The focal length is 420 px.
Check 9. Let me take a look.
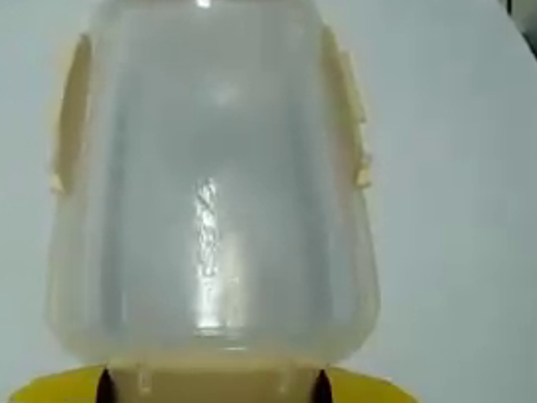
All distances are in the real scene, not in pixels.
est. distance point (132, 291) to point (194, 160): 2.9in
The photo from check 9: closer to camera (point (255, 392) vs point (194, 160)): point (255, 392)
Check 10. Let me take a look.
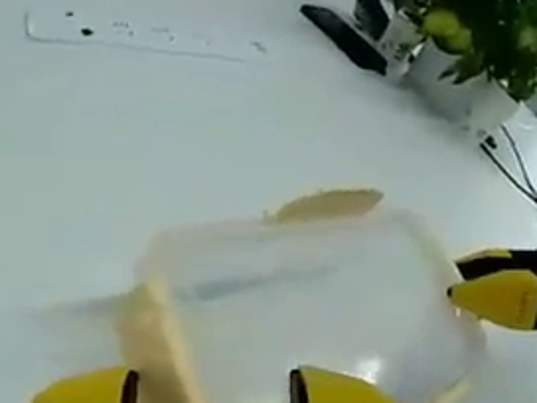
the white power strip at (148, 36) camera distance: 14.6in
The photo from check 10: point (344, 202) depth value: 7.2in
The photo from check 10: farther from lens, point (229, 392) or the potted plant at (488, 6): the potted plant at (488, 6)
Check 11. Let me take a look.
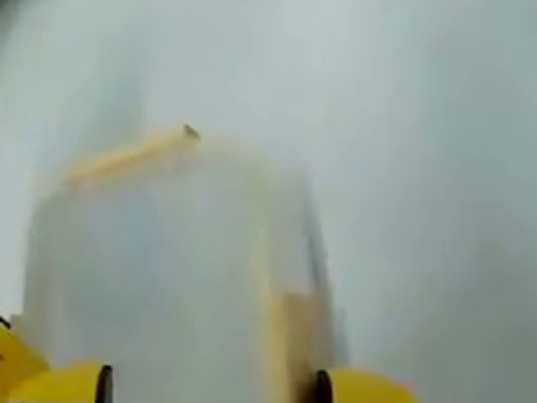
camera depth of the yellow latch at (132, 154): 9.6in
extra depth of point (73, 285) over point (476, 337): 3.4in
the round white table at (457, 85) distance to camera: 7.1in
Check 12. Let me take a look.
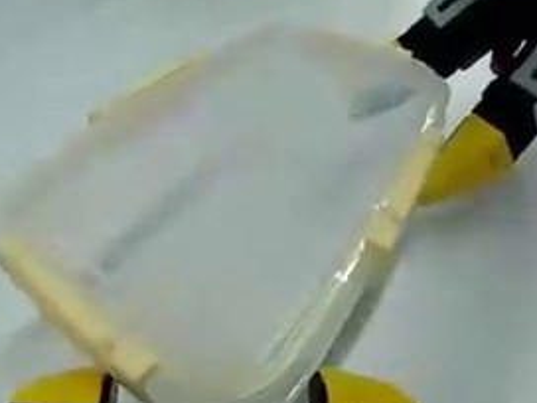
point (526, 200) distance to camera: 8.6in
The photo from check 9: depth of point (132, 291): 7.4in
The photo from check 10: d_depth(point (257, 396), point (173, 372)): 3.4in
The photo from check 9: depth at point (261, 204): 8.3in
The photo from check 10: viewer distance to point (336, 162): 15.1in
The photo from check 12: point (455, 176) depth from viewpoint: 6.5in
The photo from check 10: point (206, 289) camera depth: 8.9in
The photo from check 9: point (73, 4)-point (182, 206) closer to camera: point (182, 206)
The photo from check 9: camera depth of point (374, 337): 7.7in
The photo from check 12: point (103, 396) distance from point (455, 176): 6.0in
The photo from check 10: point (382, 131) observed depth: 19.1in
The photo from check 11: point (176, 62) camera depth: 10.2in
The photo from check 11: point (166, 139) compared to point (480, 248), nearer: point (480, 248)
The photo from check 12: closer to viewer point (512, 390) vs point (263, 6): point (512, 390)
